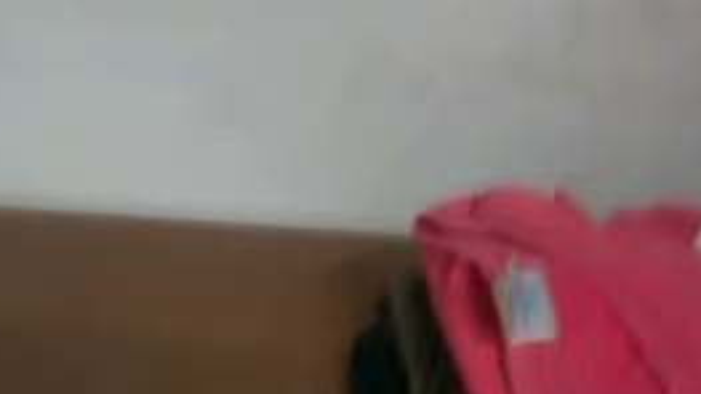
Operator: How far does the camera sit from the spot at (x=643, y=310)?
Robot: 0.433 meters
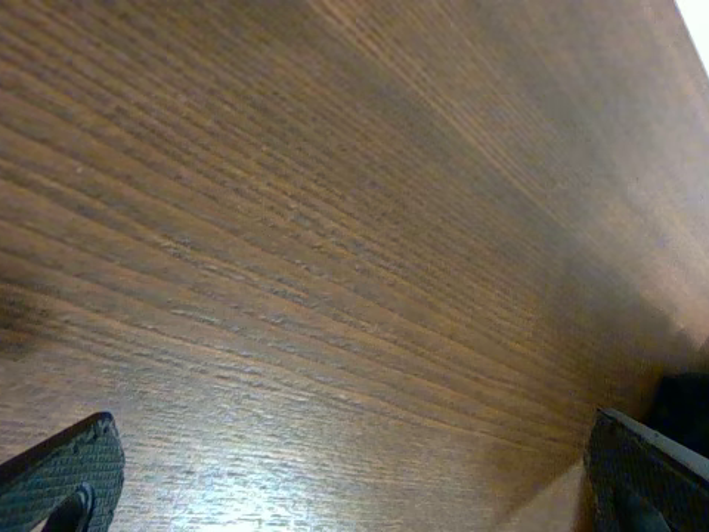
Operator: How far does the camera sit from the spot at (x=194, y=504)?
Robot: 0.134 meters
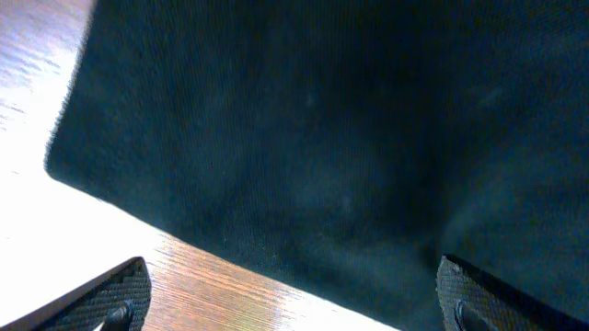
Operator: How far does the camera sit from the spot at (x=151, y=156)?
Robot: 0.102 meters
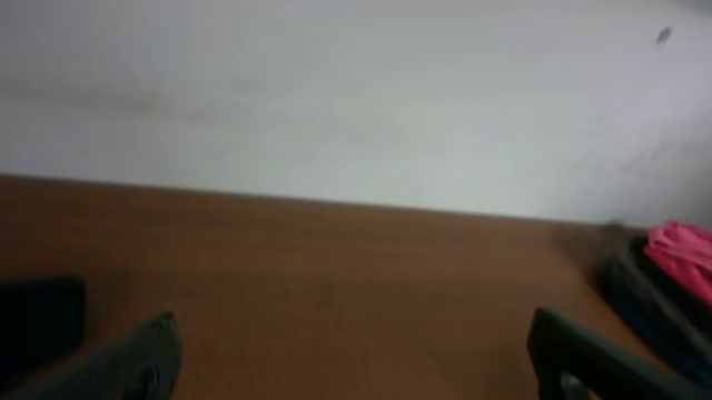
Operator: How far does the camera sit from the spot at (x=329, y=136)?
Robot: 0.509 meters
